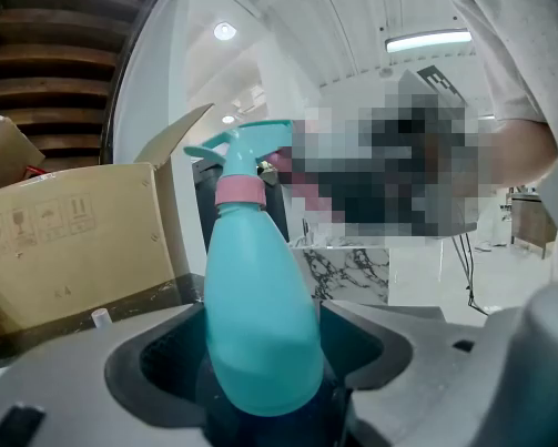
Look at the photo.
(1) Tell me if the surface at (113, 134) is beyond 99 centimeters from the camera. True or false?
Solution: true
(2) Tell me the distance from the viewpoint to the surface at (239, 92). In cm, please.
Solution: approx. 355.6 centimeters
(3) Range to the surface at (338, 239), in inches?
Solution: approx. 39.7 inches
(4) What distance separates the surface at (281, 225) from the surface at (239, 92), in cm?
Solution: approx. 414.3 centimeters
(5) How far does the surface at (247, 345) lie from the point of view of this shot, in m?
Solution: approx. 0.067 meters
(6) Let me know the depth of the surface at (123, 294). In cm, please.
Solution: approx. 25.2 centimeters
